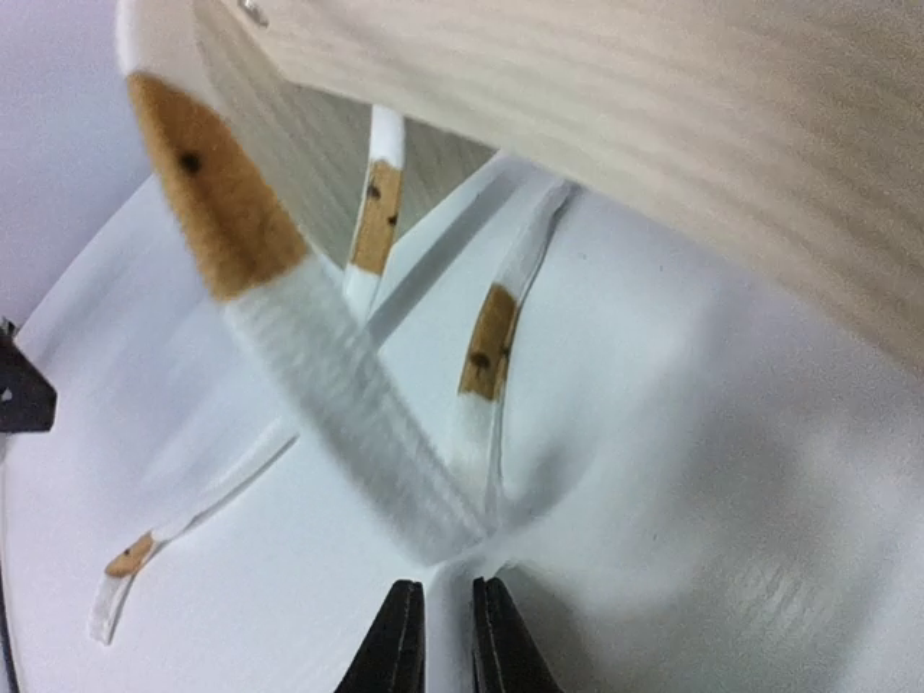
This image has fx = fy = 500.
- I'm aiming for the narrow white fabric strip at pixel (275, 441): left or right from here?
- Left.
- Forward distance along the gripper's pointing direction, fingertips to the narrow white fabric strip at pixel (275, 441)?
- 58 millimetres.
